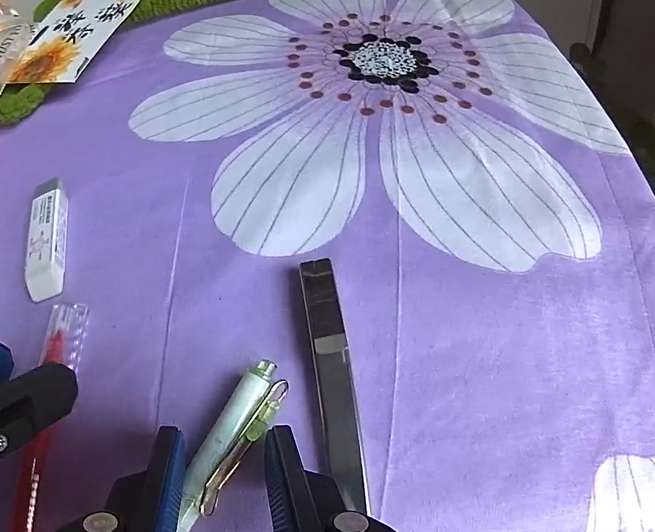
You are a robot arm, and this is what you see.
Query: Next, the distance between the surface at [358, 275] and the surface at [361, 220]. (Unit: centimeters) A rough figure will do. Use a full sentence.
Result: Measured point to point, the surface at [358, 275] and the surface at [361, 220] are 2 centimetres apart.
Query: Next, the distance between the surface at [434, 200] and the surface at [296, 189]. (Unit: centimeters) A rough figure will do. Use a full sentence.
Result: Measured point to point, the surface at [434, 200] and the surface at [296, 189] are 5 centimetres apart.
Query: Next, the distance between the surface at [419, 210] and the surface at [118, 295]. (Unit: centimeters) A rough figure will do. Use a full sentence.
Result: Measured point to point, the surface at [419, 210] and the surface at [118, 295] are 12 centimetres apart.
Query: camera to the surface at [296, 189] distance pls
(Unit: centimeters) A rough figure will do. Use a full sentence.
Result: The surface at [296, 189] lies at roughly 17 centimetres from the camera.
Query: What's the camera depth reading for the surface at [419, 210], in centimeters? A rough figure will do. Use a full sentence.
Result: Relative to the camera, the surface at [419, 210] sits at a depth of 16 centimetres.
